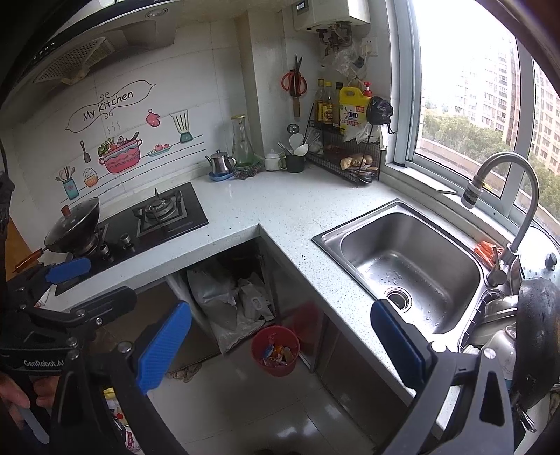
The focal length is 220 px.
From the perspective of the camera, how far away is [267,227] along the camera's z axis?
562mm

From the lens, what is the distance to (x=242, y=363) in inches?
39.61

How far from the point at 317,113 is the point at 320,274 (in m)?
0.683

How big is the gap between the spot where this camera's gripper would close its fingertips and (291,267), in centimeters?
35.0

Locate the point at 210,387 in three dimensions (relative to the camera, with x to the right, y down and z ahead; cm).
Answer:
(-36.3, 80.8, 89.3)

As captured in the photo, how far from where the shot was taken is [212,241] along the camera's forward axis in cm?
53.6

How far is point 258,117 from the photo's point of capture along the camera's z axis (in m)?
0.761

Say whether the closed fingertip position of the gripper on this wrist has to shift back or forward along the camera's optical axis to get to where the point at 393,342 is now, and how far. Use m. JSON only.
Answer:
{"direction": "back", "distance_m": 0.061}

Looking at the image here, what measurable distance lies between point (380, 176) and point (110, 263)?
97.3 centimetres

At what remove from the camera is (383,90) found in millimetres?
539

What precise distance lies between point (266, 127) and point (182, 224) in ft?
1.686

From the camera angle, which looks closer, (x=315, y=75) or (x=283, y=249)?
(x=283, y=249)

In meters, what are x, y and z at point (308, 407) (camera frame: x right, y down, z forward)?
(0.152, 0.849, 0.804)

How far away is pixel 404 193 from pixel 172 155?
93.5 cm

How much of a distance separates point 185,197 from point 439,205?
2.874ft

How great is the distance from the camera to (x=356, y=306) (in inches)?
13.80

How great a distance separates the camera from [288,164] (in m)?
0.816

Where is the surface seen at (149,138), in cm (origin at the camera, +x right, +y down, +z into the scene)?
(-52.8, -40.3, 70.0)

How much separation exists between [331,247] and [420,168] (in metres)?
0.514

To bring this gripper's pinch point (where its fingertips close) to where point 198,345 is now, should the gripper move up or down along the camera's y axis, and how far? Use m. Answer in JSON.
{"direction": "down", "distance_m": 0.462}

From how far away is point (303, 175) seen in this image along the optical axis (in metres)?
0.783

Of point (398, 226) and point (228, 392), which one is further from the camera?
point (228, 392)

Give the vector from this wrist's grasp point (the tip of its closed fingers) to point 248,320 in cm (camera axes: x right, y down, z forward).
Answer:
(-13.7, 34.7, 79.0)

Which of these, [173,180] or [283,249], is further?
[173,180]

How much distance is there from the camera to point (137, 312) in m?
0.532
